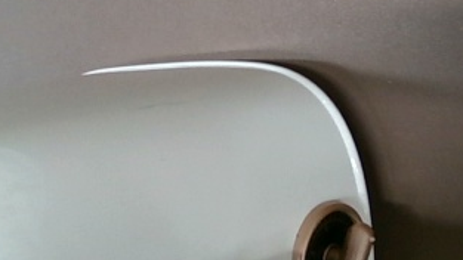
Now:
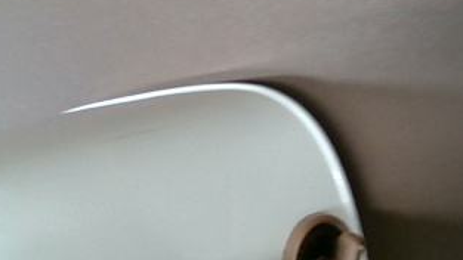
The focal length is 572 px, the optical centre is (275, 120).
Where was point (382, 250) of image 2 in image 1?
[390, 242]
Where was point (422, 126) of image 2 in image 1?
[446, 124]
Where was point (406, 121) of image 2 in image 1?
[430, 118]
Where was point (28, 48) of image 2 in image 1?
[37, 4]
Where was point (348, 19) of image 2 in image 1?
[383, 11]
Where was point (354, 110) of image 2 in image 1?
[378, 101]
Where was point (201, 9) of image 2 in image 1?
out of view
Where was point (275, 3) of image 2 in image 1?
out of view
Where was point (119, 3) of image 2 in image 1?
out of view
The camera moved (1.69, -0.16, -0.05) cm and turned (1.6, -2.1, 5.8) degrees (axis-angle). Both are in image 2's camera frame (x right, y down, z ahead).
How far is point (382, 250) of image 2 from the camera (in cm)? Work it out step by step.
Same point in image 1: (390, 242)
Lens distortion: small
Without the rotation = (390, 242) rotated by (-1.6, 2.1, -5.8) degrees = (426, 246)
Parallax in x = 426 - 382 = 44 px
Pixels from centre = 426 - 275 = 151 px
Depth = (focal length · move right - pixels from centre · move ahead) / parallax = (572 · 1.69 - 151 · (-0.05)) / 44 = (966.68 - (-7.55)) / 44 = 974.23 / 44 = 22.1 cm
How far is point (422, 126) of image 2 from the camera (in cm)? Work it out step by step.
Same point in image 1: (446, 124)
Lens distortion: small
Without the rotation = (446, 124) rotated by (-1.6, 2.1, -5.8) degrees = (469, 122)
Parallax in x = 469 - 422 = 47 px
Pixels from centre = 469 - 275 = 194 px
Depth = (focal length · move right - pixels from centre · move ahead) / parallax = (572 · 1.69 - 194 · (-0.05)) / 47 = (966.68 - (-9.7)) / 47 = 976.38 / 47 = 20.8 cm
